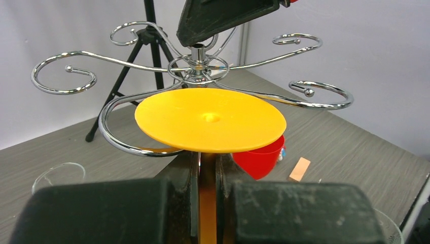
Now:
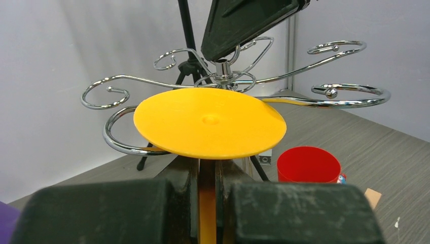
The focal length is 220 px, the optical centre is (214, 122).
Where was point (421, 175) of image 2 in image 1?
[338, 146]
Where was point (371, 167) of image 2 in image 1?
[304, 140]
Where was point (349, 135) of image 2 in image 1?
[289, 113]
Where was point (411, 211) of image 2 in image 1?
[329, 174]
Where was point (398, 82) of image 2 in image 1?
[331, 69]
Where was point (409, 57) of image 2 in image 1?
[341, 49]
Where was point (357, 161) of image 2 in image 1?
[294, 135]
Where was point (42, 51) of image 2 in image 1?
out of view
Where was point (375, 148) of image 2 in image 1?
[309, 124]
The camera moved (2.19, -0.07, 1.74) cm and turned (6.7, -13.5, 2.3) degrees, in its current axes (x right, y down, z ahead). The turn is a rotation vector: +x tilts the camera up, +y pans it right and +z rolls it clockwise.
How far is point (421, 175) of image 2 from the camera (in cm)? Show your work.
Same point in image 1: (338, 146)
Lens distortion: small
Without the rotation = (338, 146) rotated by (-6.7, 13.5, -2.3) degrees = (424, 173)
Parallax in x = 424 - 421 = 3 px, too small to triangulate
Estimated depth: about 46.4 cm
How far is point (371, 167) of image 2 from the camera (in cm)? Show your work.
Same point in image 1: (304, 140)
Lens distortion: small
Without the rotation = (304, 140) rotated by (-6.7, 13.5, -2.3) degrees = (376, 165)
Parallax in x = 376 - 371 = 5 px, too small to triangulate
Estimated depth: about 50.1 cm
